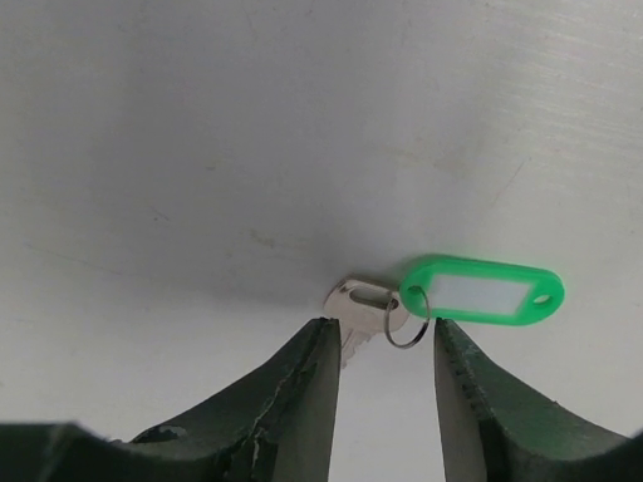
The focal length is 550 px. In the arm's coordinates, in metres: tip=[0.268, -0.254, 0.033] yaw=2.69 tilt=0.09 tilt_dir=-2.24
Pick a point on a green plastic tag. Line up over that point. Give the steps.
Green plastic tag: at (482, 291)
Where the gripper would land: (386, 294)
Offset right in the image ≈ 0.028 m
Offset up in the image ≈ 0.000 m
Image right, in the arm's axes = (cos(yaw), sin(yaw)) = (cos(2.69), sin(2.69)) = (-0.900, 0.436)
Image up, in the arm's axes = (-sin(yaw), cos(yaw)) = (-0.436, -0.900)
Move = offset right · image right + offset up · image up = 0.028 · (-0.900, 0.436) + 0.000 · (-0.436, -0.900) = (-0.025, 0.012) m
New position = tip + move = (0.268, -0.254) + (-0.025, 0.012) = (0.243, -0.242) m
Distance to move = √((-0.025)² + 0.012²) = 0.028 m
Lined up before the move (within 0.02 m)? 0.028 ≥ 0.02, so no
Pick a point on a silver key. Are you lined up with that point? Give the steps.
Silver key: at (356, 301)
Where the gripper would land: (386, 294)
Offset right in the image ≈ -0.009 m
Offset up in the image ≈ -0.003 m
Image right, in the arm's axes = (cos(yaw), sin(yaw)) = (cos(2.69), sin(2.69)) = (-0.900, 0.436)
Image up, in the arm's axes = (-sin(yaw), cos(yaw)) = (-0.436, -0.900)
Move = offset right · image right + offset up · image up = -0.009 · (-0.900, 0.436) + (-0.003) · (-0.436, -0.900) = (0.009, -0.001) m
New position = tip + move = (0.268, -0.254) + (0.009, -0.001) = (0.277, -0.255) m
Distance to move = √(0.009² + (-0.001)²) = 0.009 m
Lined up (within 0.02 m)? 0.009 < 0.02, so yes
